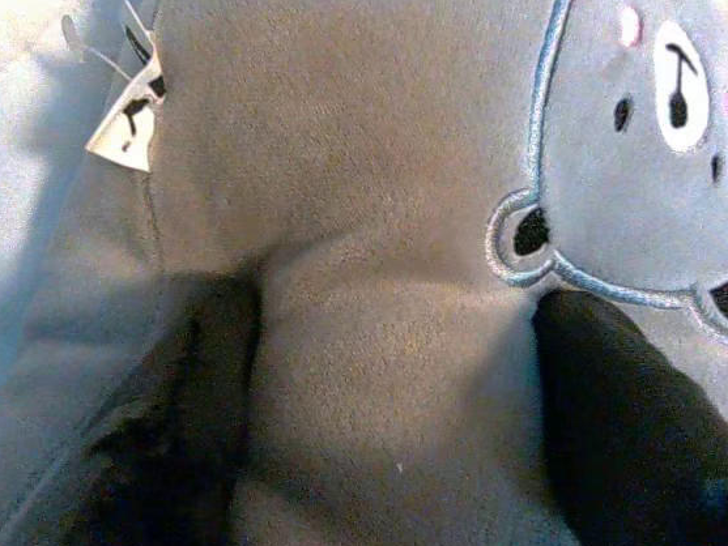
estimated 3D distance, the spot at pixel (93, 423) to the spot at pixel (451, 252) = 59 mm
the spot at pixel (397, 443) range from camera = 78 mm
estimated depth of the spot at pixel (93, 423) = 62 mm
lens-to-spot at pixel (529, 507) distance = 79 mm
